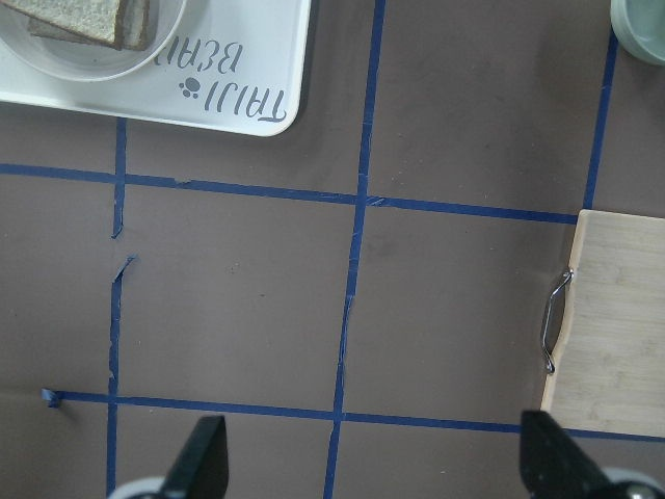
Input: tcp to the bread at (96, 20) along the approach axis, how far
Round it.
Output: Counting only the direction the gripper points, the bread at (96, 20) is ahead of the jaw tips by 29 cm.
Input: If you want to line up with the bread at (96, 20), is it a left or a right move?
Output: For alignment with the bread at (96, 20), the direction of travel is left.
Input: How much higher or lower than the tool line is the bread at (96, 20), as seen by the wrist camera? Round it.
Output: According to the wrist camera, the bread at (96, 20) sits relative to the claw's center line at 24 cm up.
